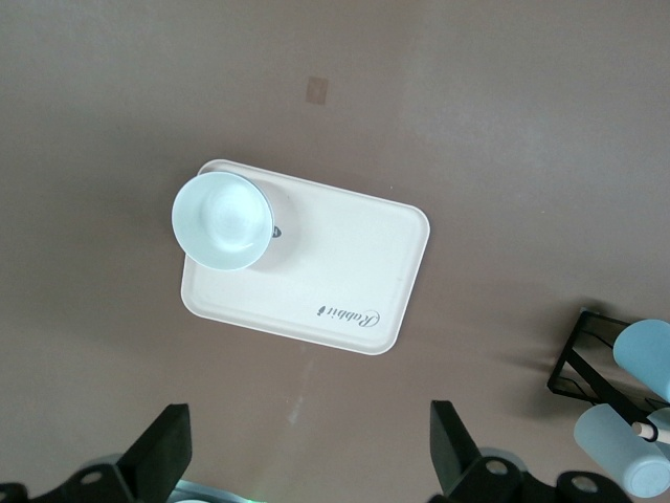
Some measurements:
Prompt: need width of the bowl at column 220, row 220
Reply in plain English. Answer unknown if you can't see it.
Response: The true width of the bowl at column 220, row 220 is 12.0 cm.

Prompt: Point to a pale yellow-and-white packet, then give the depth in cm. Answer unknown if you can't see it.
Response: unknown

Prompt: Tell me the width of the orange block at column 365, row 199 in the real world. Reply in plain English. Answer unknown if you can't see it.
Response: unknown

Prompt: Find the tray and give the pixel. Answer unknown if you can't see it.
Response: column 345, row 262

